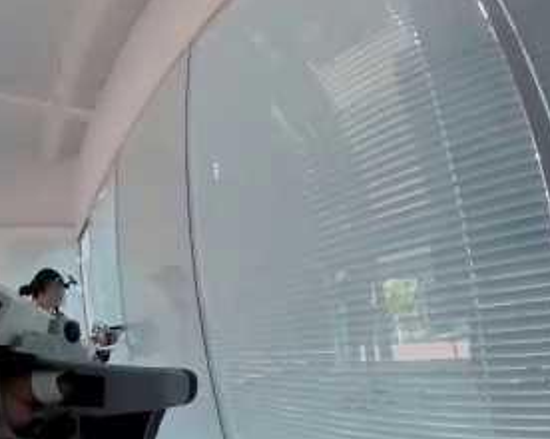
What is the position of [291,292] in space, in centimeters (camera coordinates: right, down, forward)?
(4.0, 18.6, 77.7)

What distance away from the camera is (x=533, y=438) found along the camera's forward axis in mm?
294

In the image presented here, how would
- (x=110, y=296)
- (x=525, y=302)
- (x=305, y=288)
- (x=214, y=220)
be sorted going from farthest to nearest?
(x=110, y=296) → (x=214, y=220) → (x=305, y=288) → (x=525, y=302)

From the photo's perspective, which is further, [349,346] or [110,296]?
[110,296]

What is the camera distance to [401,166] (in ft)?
1.946

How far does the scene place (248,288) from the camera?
2.995 ft

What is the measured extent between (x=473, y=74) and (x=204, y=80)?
1065 millimetres

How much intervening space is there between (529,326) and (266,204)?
0.717m

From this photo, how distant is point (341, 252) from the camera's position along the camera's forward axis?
26.50 inches

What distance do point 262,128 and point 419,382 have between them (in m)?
0.812

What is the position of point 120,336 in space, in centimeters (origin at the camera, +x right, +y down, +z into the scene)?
(-108.9, 72.5, 196.7)

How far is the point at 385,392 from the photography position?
1.754 feet

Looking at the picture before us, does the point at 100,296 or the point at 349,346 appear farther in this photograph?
the point at 100,296

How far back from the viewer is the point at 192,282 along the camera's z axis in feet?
3.843

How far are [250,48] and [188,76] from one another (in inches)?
18.47

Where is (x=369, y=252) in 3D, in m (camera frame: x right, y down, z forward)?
(0.198, 0.065, 0.620)

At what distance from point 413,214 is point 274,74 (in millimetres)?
643

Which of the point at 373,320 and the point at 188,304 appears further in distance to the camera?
the point at 188,304

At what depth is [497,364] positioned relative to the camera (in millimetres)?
379

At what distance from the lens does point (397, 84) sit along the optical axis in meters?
0.628

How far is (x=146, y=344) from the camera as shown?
1.562 meters

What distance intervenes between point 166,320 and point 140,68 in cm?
166.3

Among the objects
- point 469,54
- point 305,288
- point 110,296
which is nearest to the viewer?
point 469,54
